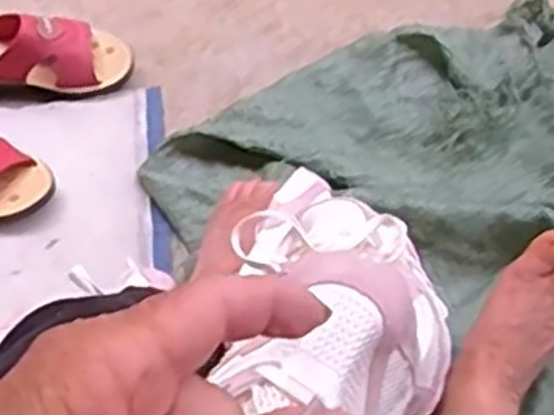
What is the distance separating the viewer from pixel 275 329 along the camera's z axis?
0.887 feet

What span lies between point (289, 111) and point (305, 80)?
0.053 metres

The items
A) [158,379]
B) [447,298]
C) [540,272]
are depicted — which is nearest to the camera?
[158,379]

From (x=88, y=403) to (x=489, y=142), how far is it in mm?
780

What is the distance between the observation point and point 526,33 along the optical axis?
1000 millimetres

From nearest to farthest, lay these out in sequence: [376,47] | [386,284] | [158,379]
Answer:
1. [158,379]
2. [386,284]
3. [376,47]

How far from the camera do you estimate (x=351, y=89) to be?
986 mm

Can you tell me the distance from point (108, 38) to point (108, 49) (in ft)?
0.038

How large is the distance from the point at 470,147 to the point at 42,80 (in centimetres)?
44.9

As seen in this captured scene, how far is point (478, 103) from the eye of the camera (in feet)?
3.125

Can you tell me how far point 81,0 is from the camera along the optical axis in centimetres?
106.3

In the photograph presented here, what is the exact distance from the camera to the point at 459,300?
0.889 meters

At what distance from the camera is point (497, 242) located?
87.7cm

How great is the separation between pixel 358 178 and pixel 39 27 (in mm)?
360

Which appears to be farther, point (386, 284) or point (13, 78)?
point (13, 78)

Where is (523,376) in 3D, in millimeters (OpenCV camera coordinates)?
(205, 141, 776)

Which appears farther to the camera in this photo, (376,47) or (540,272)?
(376,47)

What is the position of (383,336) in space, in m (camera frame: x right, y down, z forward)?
(0.051, 0.062, 0.448)

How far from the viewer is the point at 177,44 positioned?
3.415ft

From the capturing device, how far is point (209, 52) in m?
1.038

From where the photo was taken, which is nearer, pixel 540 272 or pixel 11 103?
pixel 540 272

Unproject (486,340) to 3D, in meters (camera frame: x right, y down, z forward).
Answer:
(0.169, 0.108, 0.755)

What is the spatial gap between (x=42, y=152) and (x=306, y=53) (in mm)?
308
